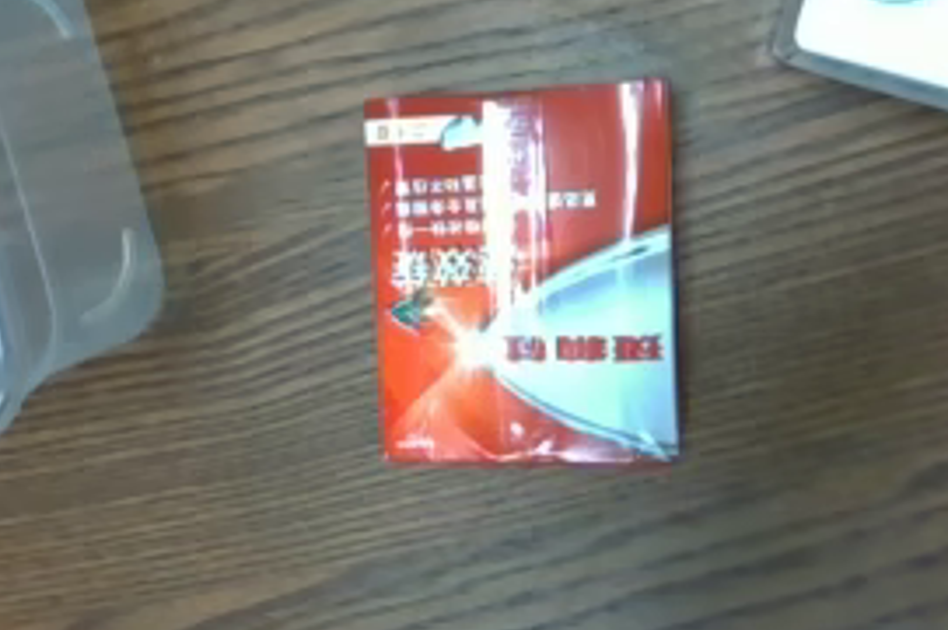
Say the depth of the red box at x=515, y=176. I need it in cm.

About 25.9 cm.

will need to grip the red box at x=515, y=176, how wide is it
I need it in cm.

Roughly 6.7 cm.

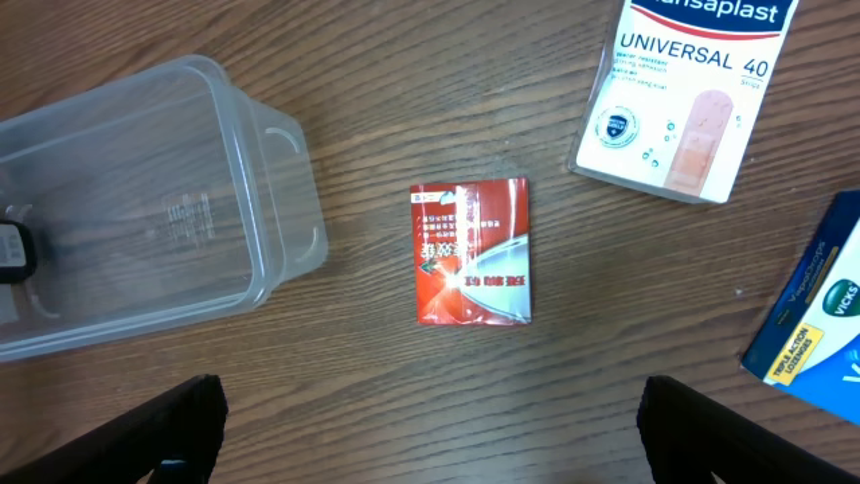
Say the depth of the red box at x=470, y=215. I need it in cm.

About 25.9 cm.

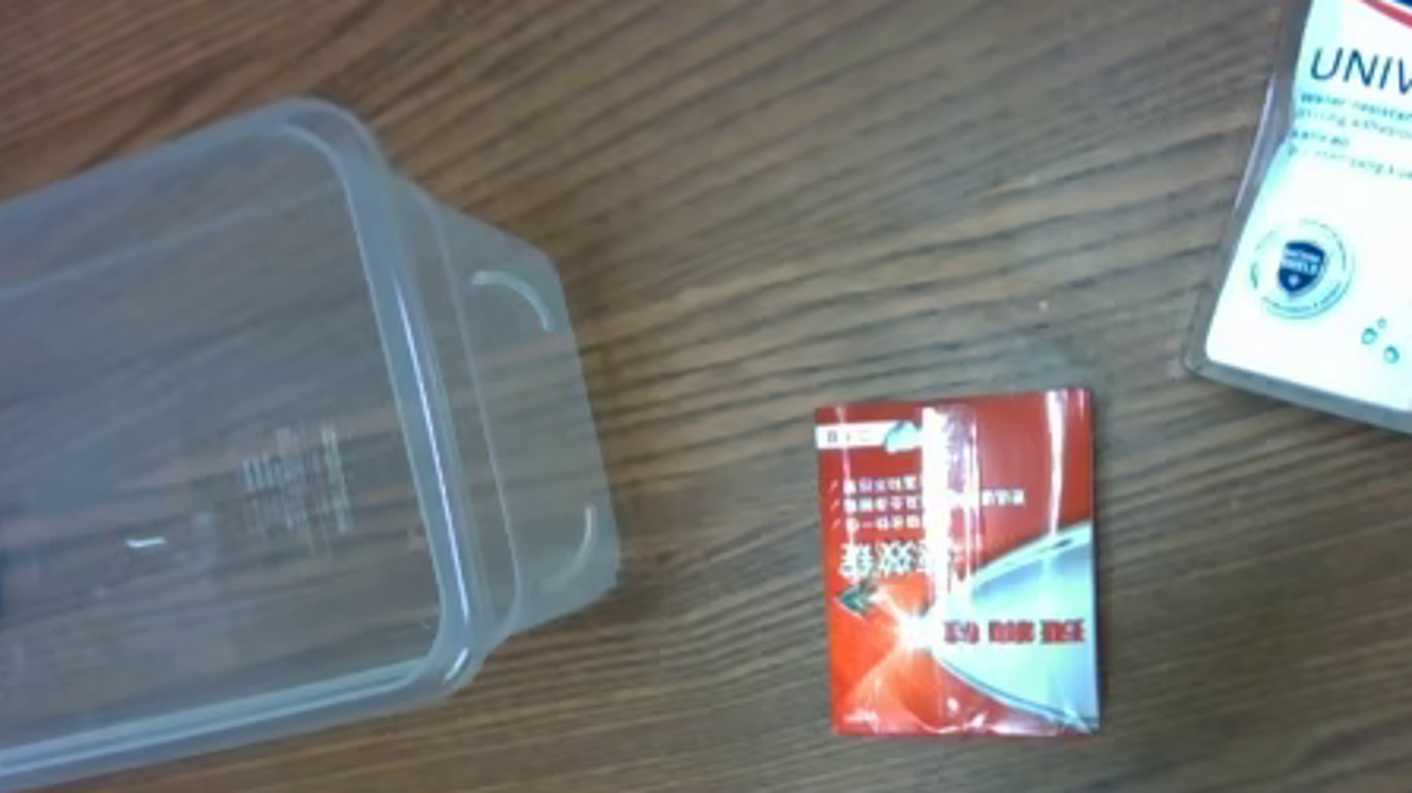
Say the depth of the red box at x=958, y=478. I need it in cm.

About 25.8 cm.

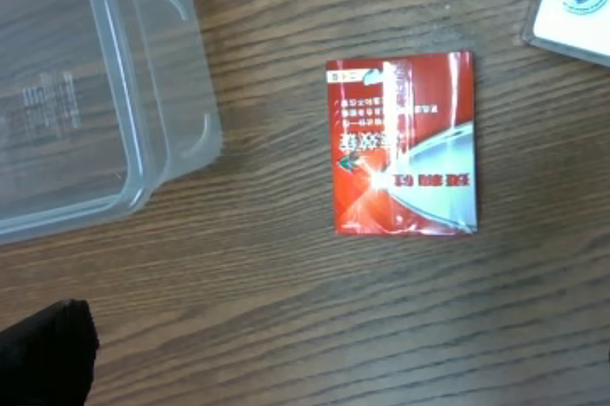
Say the depth of the red box at x=402, y=99. I need it in cm.

About 25.9 cm.

